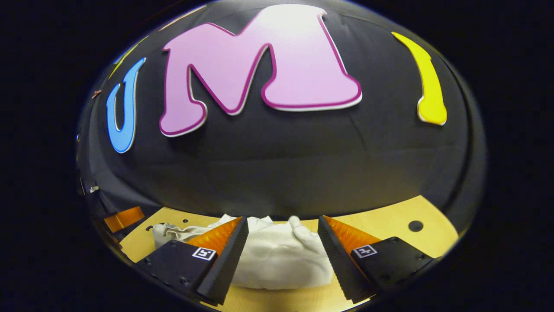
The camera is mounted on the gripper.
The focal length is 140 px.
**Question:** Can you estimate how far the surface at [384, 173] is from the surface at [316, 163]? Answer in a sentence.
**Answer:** My estimate is 6.9 inches.

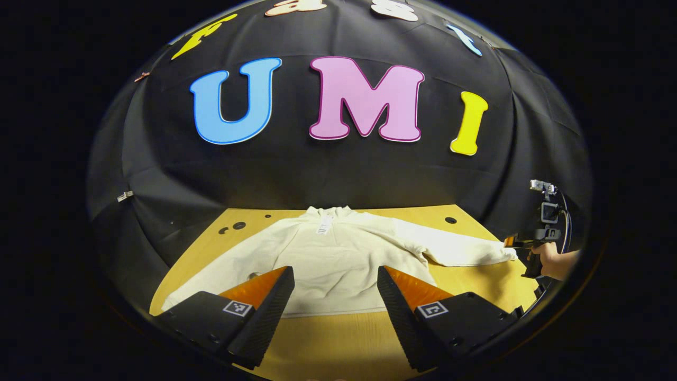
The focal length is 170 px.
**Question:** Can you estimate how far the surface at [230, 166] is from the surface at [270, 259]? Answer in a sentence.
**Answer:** My estimate is 15.6 inches.

